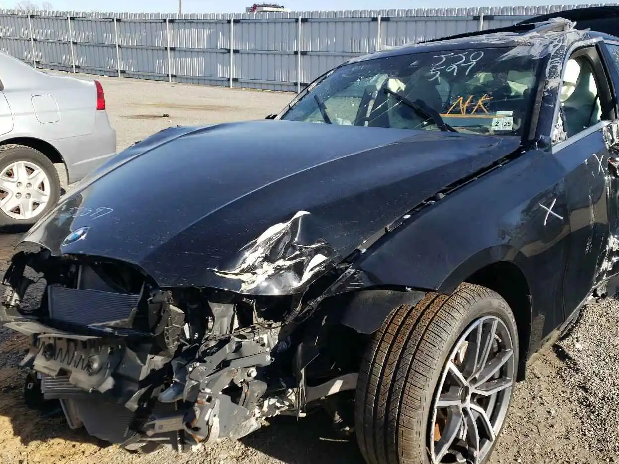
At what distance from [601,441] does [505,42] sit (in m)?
2.13

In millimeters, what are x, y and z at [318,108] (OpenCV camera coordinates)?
(60, -759, 3754)

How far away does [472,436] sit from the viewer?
7.91 feet

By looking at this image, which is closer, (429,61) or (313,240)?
(313,240)

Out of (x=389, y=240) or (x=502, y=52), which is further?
(x=502, y=52)

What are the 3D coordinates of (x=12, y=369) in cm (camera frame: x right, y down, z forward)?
(-157, 73, 329)

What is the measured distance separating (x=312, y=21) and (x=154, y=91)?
5579 mm

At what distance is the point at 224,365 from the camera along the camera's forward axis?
1.97m

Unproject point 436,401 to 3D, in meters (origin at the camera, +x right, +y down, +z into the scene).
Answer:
(0.46, 0.61, 2.16)

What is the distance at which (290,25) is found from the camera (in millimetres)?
20458

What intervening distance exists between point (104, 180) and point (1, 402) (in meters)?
1.19

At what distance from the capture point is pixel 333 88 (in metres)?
3.85

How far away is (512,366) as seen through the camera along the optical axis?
254 cm

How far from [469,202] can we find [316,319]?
29.9 inches

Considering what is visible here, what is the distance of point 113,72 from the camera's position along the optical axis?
26.2m

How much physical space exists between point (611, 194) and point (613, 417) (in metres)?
1.12

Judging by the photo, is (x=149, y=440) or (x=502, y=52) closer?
(x=149, y=440)

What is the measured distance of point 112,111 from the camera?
14452mm

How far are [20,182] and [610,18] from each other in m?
5.60

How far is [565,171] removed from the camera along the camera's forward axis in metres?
2.72

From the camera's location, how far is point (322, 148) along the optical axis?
9.04 ft
